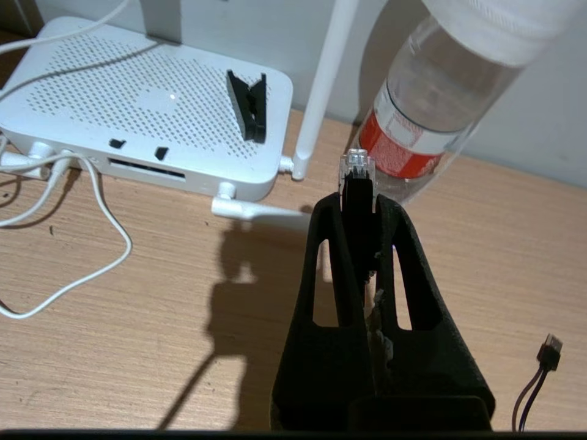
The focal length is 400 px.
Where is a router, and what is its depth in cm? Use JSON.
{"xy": [140, 103], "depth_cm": 30.5}
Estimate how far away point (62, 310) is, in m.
0.262
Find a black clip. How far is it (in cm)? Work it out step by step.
Location: (249, 110)
Opposite edges: (232, 106), (266, 106)
Size in pixels = 266 − 232 = 34 px
Real size ≈ 2.6 cm
Distance = focal length × real size / size in pixels = 400 × 2.6 / 34 = 30.6 cm
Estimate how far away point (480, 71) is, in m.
0.208
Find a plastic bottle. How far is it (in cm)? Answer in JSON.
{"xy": [427, 116], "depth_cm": 24.4}
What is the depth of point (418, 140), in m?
0.257
